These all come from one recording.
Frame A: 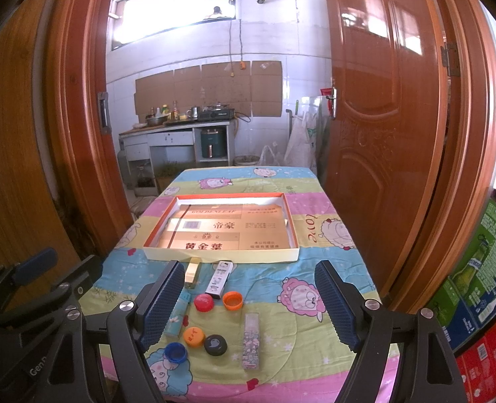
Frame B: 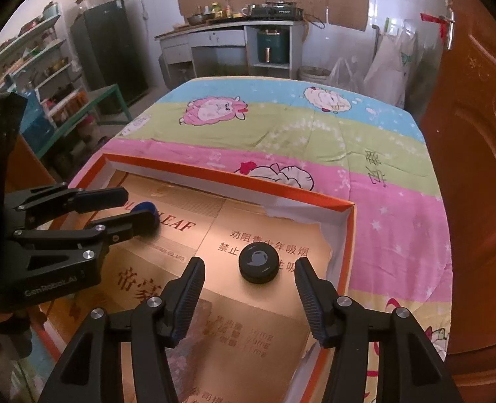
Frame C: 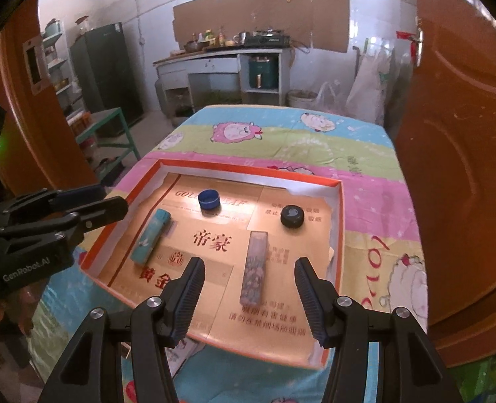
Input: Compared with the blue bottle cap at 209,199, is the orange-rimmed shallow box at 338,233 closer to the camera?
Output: Yes
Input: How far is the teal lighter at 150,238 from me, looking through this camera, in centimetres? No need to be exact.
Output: Roughly 24 cm
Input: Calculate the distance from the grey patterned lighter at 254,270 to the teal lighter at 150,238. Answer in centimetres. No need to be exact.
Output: Roughly 14 cm
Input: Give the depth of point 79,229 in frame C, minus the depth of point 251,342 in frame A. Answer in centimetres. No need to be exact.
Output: -11 cm
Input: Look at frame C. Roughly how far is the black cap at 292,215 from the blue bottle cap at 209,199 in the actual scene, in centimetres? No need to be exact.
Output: Roughly 12 cm
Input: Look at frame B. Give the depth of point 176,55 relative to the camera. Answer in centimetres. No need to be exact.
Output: Roughly 140 cm
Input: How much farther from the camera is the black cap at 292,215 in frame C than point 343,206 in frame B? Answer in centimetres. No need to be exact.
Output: 10 cm
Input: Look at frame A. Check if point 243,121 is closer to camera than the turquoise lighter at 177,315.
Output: No
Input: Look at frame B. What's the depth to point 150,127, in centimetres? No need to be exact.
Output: Roughly 31 cm
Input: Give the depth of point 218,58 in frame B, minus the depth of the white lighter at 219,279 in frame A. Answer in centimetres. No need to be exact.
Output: 126 cm
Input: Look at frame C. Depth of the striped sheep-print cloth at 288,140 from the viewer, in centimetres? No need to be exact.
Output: Roughly 40 cm
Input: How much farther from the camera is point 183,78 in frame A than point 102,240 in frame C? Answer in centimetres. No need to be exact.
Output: 176 cm
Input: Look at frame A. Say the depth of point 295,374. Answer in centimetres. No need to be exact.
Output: Roughly 18 cm
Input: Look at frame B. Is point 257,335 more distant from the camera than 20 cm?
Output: No
